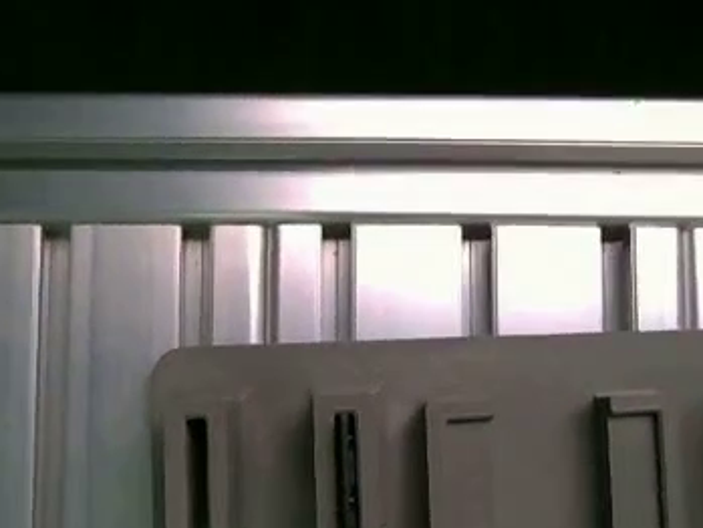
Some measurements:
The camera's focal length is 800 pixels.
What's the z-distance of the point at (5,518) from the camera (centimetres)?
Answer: 21 cm
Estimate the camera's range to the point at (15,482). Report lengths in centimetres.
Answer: 21 cm
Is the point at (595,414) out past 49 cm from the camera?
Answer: no
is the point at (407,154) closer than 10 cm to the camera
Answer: no
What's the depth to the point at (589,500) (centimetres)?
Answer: 21 cm
